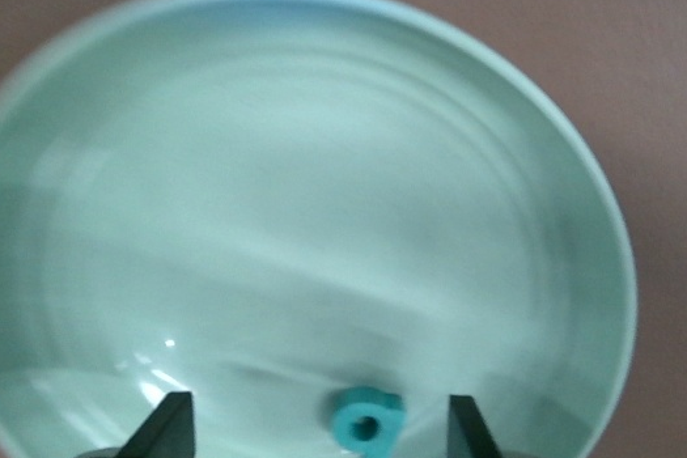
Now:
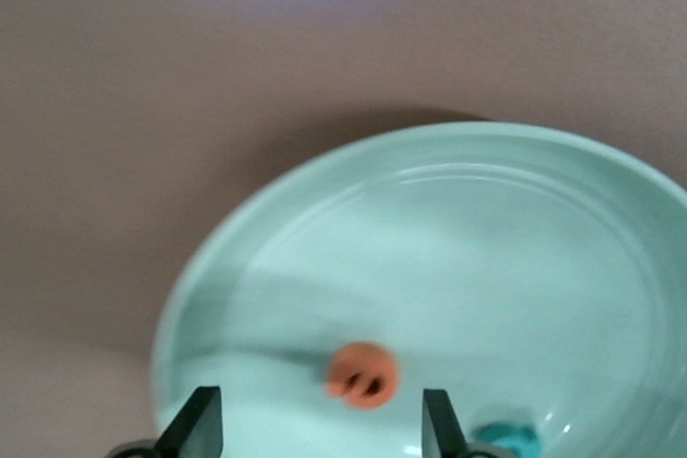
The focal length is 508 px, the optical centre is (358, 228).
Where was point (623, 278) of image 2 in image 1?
[499, 220]
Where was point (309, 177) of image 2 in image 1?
[115, 39]
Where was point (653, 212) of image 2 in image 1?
[523, 132]
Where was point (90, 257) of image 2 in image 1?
out of view
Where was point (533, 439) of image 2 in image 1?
[397, 408]
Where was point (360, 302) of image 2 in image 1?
[201, 222]
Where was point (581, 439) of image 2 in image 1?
hidden
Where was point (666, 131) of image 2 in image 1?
[553, 50]
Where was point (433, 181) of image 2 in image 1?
[279, 76]
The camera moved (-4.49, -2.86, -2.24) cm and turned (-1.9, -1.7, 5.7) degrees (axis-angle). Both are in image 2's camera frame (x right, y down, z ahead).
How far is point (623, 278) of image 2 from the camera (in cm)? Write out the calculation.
Same point in image 1: (499, 220)
Lens distortion: small
Corrected for the turn = (499, 220) rotated by (1.9, 1.7, -5.7) degrees = (513, 188)
Shift in x = 513 - 623 = -110 px
Pixels from centre = 513 - 358 = 155 px
Depth = (focal length * move right - pixels from centre * move ahead) / shift = (508 * (-4.49) - 155 * (-2.24)) / (-110) = (-2280.92 - (-347.2)) / (-110) = -1933.72 / (-110) = 17.6 cm
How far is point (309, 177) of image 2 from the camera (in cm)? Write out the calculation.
Same point in image 1: (115, 39)
Lens distortion: small
Corrected for the turn = (115, 39) rotated by (1.9, 1.7, -5.7) degrees = (112, 47)
Shift in x = 112 - 309 = -197 px
Pixels from centre = 112 - 358 = -246 px
Depth = (focal length * move right - pixels from centre * move ahead) / shift = (508 * (-4.49) - (-246) * (-2.24)) / (-197) = (-2280.92 - 551.04) / (-197) = -2831.96 / (-197) = 14.4 cm
